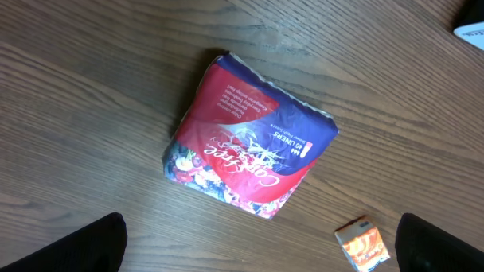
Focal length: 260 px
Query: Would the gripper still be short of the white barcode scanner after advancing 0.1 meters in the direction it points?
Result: Yes.
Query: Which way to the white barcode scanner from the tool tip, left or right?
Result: Right.
